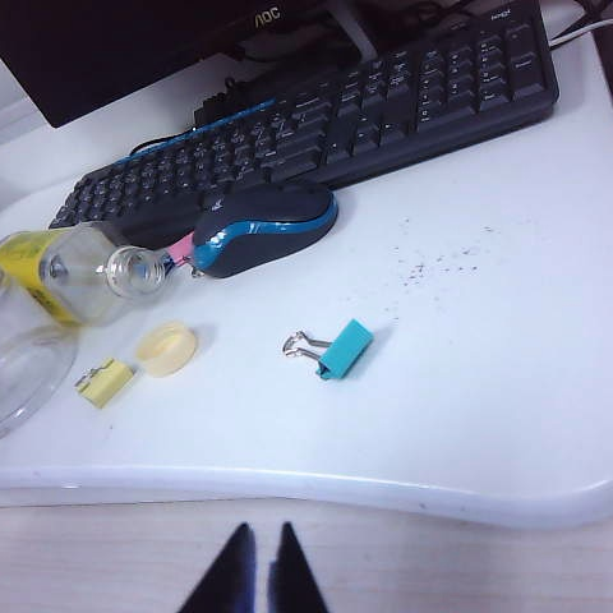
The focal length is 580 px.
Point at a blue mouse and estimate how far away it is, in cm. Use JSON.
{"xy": [258, 224], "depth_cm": 33.9}
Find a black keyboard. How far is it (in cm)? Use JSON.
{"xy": [442, 95], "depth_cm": 36.9}
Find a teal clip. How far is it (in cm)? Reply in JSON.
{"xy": [344, 351], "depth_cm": 24.5}
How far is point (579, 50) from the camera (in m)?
0.38
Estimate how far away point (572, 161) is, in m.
0.29
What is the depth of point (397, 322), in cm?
26.0
